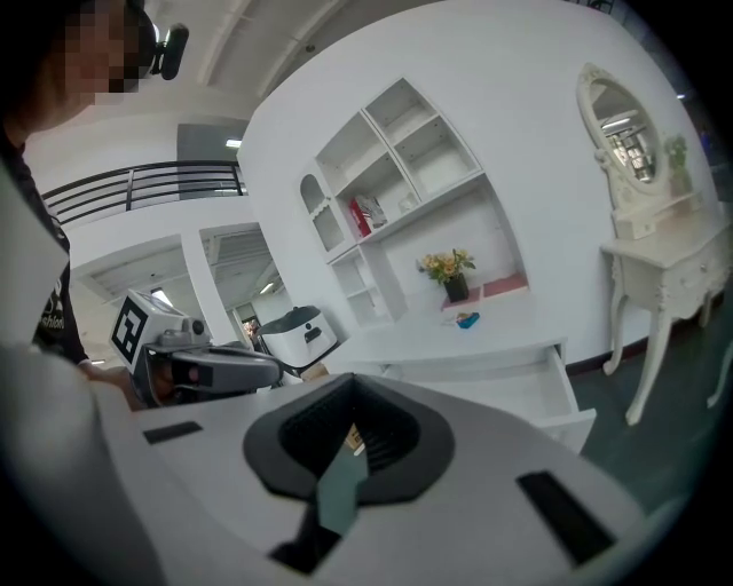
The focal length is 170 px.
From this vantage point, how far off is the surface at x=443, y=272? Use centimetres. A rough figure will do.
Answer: The surface at x=443, y=272 sits about 70 centimetres away.
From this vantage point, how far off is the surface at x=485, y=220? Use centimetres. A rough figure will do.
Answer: The surface at x=485, y=220 sits about 74 centimetres away.
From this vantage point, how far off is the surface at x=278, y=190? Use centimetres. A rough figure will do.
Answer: The surface at x=278, y=190 sits about 156 centimetres away.
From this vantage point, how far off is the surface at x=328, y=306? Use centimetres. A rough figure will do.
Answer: The surface at x=328, y=306 sits about 166 centimetres away.
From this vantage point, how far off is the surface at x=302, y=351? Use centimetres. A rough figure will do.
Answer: The surface at x=302, y=351 sits about 121 centimetres away.
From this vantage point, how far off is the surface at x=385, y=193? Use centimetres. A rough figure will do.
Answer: The surface at x=385, y=193 sits about 100 centimetres away.
